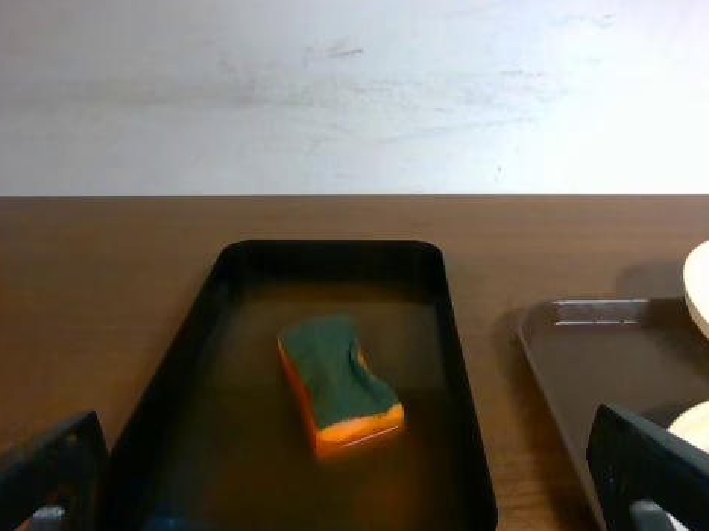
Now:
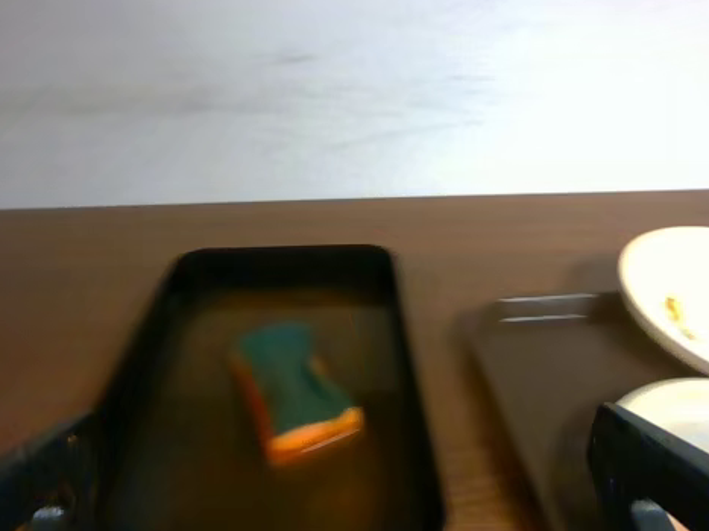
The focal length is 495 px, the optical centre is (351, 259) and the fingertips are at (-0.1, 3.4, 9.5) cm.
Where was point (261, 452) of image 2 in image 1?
[306, 444]
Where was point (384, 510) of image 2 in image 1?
[429, 509]
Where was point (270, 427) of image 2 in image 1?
[316, 419]
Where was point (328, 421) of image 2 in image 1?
[373, 416]
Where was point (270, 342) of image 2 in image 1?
[317, 334]
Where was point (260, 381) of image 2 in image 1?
[306, 373]
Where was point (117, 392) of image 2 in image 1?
[169, 377]
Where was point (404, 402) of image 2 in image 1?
[450, 401]
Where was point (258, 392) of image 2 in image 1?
[304, 384]
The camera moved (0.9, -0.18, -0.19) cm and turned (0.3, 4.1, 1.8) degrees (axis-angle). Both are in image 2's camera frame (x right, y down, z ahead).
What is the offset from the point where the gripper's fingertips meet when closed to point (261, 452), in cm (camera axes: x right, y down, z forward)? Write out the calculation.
In image 1: (306, 444)
Lens distortion: small
Corrected for the turn = (306, 444) rotated by (-0.3, -4.1, -1.8) degrees = (276, 450)
Shift in x = 276 - 261 = 15 px
Pixels from centre = 276 - 351 = -75 px
Depth = (focal length · move right - pixels from centre · move ahead) / shift = (495 · 0.9 - (-75) · (-0.19)) / 15 = (445.5 - 14.25) / 15 = 431.25 / 15 = 28.8 cm
Right of the camera = (x - centre x) · depth / focal length = (261 - 351) · 28.8 / 495 = -5.2 cm
Down from the camera = (y - centre y) · depth / focal length = (452 - 259) · 28.8 / 495 = 11.2 cm
From the fingertips = (right, down, depth) - fingertips = (-5.2, 11.2, 28.8) - (-0.1, 3.4, 9.5) = (-5.1, 7.8, 19.3) cm
Between the fingers? no
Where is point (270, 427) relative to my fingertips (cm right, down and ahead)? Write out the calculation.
In image 1: (316, 419)
Lens distortion: small
Corrected for the turn = (316, 419) rotated by (-0.3, -4.1, -1.8) degrees = (285, 425)
Shift in x = 285 - 270 = 15 px
Pixels from centre = 285 - 351 = -66 px
Depth = (focal length · move right - pixels from centre · move ahead) / shift = (495 · 0.9 - (-66) · (-0.19)) / 15 = (445.5 - 12.54) / 15 = 432.96 / 15 = 28.9 cm
Right of the camera = (x - centre x) · depth / focal length = (270 - 351) · 28.9 / 495 = -4.7 cm
Down from the camera = (y - centre y) · depth / focal length = (427 - 259) · 28.9 / 495 = 9.8 cm
From the fingertips = (right, down, depth) - fingertips = (-4.7, 9.8, 28.9) - (-0.1, 3.4, 9.5) = (-4.6, 6.4, 19.4) cm
Between the fingers? no
